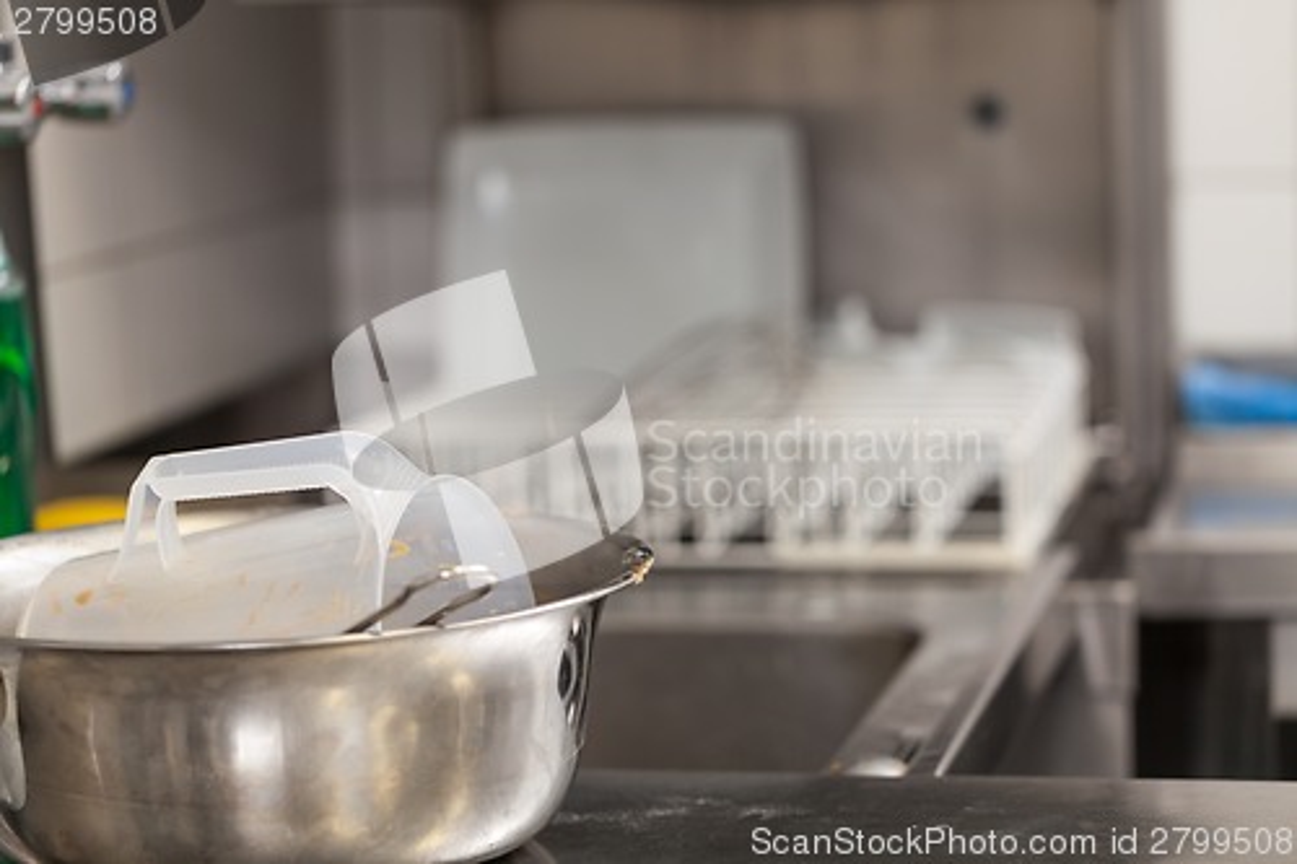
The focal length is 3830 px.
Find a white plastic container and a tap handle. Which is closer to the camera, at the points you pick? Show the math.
White plastic container: pixel (284, 548), depth ≈ 213.4 cm
Tap handle: pixel (92, 94), depth ≈ 259.4 cm
Comparison: 213.4 < 259.4
Answer: white plastic container
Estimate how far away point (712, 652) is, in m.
3.207
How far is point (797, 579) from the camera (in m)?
3.369
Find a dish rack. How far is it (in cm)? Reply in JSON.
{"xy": [867, 439], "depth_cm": 341.5}
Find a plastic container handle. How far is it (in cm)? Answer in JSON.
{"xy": [273, 478], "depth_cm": 206.8}
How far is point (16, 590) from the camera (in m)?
2.148
